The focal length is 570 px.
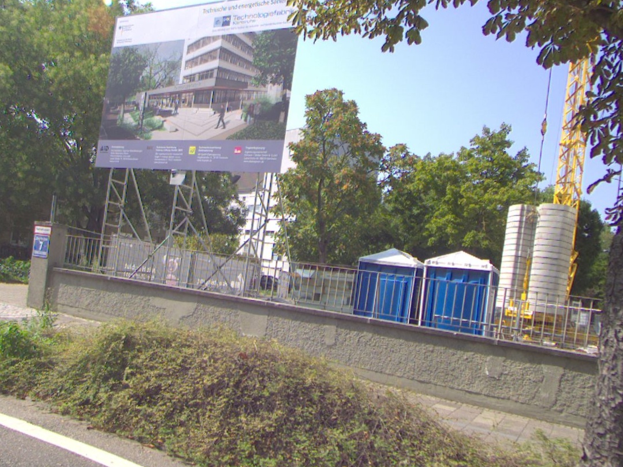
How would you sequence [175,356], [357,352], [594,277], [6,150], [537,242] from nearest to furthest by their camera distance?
[175,356]
[357,352]
[6,150]
[537,242]
[594,277]

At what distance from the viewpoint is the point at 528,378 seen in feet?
27.3

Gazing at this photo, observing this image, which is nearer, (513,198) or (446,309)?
(446,309)

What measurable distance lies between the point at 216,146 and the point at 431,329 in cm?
569

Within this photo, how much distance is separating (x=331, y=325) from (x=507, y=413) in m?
2.95

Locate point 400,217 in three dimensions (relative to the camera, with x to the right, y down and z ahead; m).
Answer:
(6.92, -1.17, 46.40)

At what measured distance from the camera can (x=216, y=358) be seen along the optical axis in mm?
5537

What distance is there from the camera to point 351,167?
4528 centimetres

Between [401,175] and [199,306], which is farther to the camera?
[401,175]

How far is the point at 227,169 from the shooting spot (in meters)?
11.6

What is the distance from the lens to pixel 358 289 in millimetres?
10768

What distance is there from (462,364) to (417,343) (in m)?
0.72

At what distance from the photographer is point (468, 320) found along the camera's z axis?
9.00m

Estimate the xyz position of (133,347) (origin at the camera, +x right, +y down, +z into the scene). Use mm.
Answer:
(-1912, 1170, 5892)

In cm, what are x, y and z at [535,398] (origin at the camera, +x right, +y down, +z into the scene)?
(312, 224, 825)

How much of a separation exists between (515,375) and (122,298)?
25.2ft

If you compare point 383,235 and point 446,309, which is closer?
point 446,309

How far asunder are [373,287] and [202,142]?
15.1ft

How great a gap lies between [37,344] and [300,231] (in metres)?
33.5

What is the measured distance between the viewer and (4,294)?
14904 millimetres

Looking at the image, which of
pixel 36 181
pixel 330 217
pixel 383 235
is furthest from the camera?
pixel 383 235

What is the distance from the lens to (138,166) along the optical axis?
41.4ft

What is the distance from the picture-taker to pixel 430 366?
8849 mm
